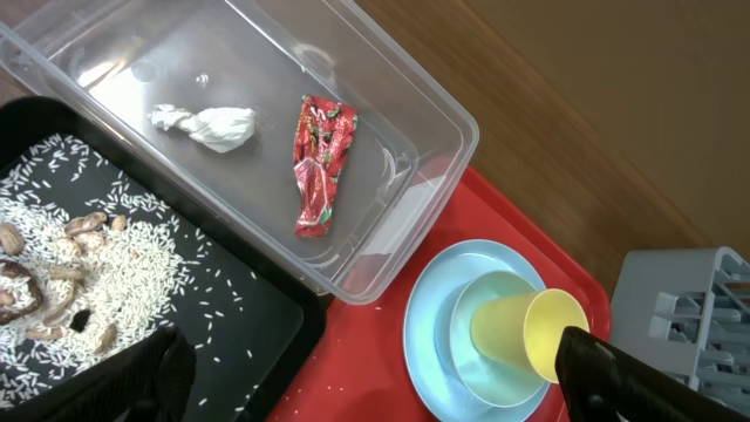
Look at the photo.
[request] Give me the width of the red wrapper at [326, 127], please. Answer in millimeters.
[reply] Approx. 41 millimeters.
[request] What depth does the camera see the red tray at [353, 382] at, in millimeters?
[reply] Approx. 334 millimeters.
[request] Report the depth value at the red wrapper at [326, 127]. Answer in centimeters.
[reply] Approx. 36.1 centimeters.
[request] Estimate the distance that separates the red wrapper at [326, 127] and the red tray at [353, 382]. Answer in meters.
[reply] Approx. 0.234 meters.
